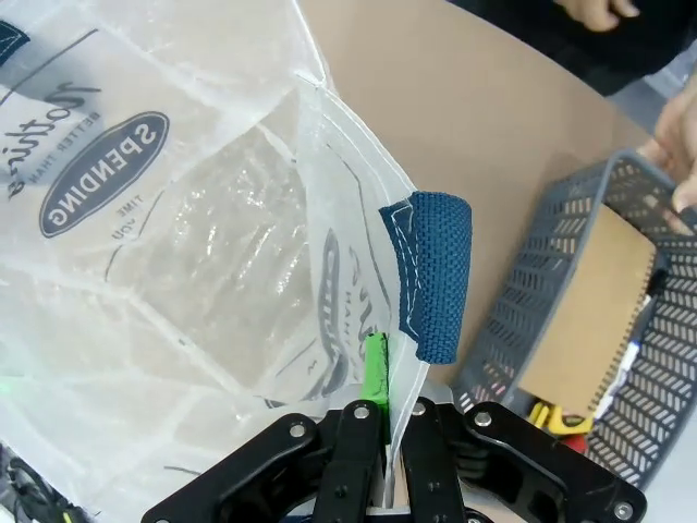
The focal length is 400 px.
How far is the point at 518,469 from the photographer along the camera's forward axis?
8.1cm

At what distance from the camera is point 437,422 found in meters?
0.10

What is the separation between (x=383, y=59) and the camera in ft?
1.21

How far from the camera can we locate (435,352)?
10.1 centimetres

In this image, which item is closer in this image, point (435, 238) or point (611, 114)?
point (435, 238)

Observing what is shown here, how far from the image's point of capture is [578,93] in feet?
1.14

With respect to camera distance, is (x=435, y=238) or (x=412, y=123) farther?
(x=412, y=123)

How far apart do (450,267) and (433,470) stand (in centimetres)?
5.0

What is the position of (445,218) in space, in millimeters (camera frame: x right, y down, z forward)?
(27, -14, 101)

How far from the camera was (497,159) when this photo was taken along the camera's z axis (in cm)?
36.4

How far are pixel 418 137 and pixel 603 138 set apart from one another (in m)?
0.21

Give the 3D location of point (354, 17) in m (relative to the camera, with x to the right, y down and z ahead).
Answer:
(0.012, -0.273, 0.367)

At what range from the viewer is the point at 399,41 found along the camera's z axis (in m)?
0.37

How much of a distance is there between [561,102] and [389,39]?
0.20m

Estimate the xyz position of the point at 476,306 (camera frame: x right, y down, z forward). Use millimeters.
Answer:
(129, 33, 368)

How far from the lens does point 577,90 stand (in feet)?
1.14

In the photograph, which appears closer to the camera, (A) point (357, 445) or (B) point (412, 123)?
(A) point (357, 445)

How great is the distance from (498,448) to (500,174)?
0.33m

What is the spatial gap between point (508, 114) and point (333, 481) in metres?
0.39

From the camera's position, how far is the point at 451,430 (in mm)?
96
